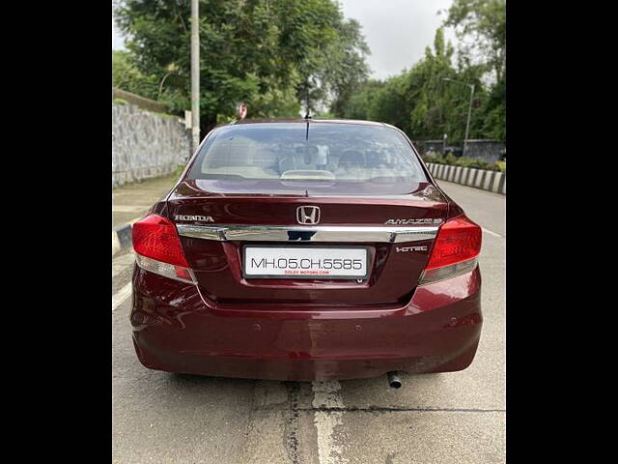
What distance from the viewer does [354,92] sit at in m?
55.0

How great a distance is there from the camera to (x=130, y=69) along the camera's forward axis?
2128 centimetres

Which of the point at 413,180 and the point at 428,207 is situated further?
the point at 413,180

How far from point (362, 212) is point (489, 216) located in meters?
9.17

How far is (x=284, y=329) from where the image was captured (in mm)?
2125

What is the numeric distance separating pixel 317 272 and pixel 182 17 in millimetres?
18045

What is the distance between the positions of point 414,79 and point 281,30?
127ft

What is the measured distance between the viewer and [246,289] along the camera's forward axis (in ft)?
7.09

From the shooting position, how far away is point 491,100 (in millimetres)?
40500

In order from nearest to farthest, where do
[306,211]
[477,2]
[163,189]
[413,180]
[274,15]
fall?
[306,211] < [413,180] < [163,189] < [274,15] < [477,2]

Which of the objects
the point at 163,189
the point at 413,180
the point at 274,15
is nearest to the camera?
the point at 413,180

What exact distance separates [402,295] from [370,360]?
1.00 ft

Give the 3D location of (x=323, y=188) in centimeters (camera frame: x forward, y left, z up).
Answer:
(232, -7, 19)

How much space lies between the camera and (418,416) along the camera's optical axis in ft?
8.56

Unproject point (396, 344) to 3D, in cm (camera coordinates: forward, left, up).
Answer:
(218, -37, -48)

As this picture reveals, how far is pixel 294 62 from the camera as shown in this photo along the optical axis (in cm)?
1956

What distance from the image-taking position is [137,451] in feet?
7.44

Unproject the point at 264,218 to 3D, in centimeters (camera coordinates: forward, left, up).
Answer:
(213, 19, 5)

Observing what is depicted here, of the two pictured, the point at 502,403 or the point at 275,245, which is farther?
the point at 502,403

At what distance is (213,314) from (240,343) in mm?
166

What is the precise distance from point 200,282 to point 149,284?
26 cm

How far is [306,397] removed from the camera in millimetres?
2766

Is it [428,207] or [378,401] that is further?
[378,401]
